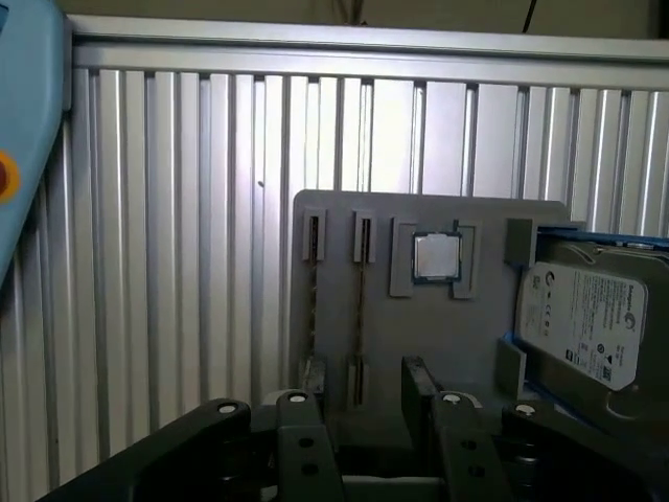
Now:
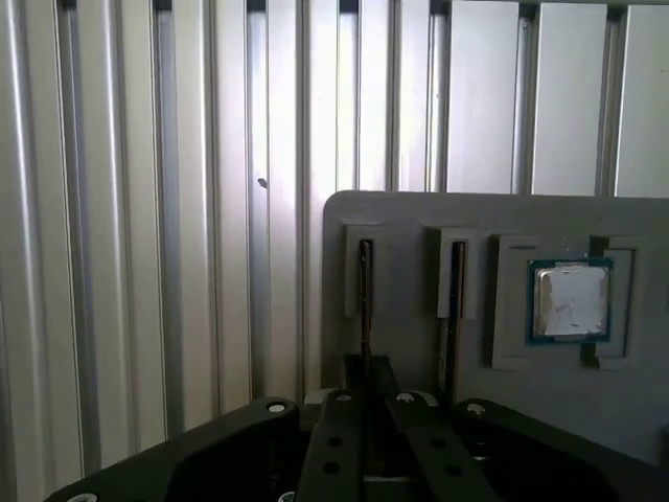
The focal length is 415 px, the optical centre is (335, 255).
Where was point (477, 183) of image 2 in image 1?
[387, 186]
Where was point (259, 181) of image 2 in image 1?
[259, 183]
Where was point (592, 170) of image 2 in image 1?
[457, 181]
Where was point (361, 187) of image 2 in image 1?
[317, 187]
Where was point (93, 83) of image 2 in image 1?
[163, 122]
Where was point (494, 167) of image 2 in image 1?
[398, 177]
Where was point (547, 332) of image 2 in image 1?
[422, 274]
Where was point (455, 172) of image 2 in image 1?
[374, 179]
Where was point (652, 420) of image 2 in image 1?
[491, 333]
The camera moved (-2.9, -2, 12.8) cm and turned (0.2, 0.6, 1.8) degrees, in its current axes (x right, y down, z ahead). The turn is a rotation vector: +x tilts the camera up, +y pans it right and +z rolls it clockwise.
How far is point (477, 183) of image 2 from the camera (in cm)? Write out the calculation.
Match in image 1: (387, 186)
Lens distortion: small
Corrected for the turn = (387, 186) rotated by (-0.2, -0.6, -1.8) degrees = (380, 186)
Shift in x = 380 - 477 = -97 px
Pixels from centre = 380 - 335 = 45 px
Depth = (focal length * move right - pixels from centre * move ahead) / shift = (415 * (-2.9) - 45 * 12.8) / (-97) = (-1203.5 - 576) / (-97) = -1779.5 / (-97) = 18.3 cm
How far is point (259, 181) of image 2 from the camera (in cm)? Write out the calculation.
Match in image 1: (259, 183)
Lens distortion: small
Corrected for the turn = (259, 183) rotated by (-0.2, -0.6, -1.8) degrees = (252, 187)
Shift in x = 252 - 259 = -7 px, too small to triangulate
Depth by eye: about 18.3 cm
